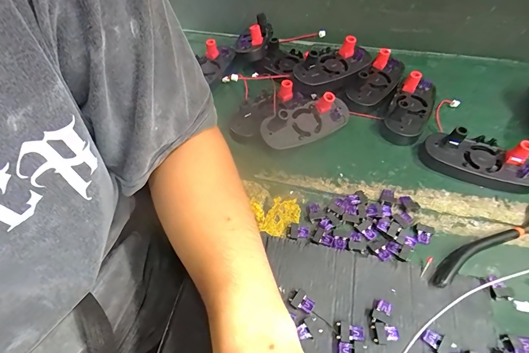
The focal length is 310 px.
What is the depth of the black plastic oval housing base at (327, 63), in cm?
40.2
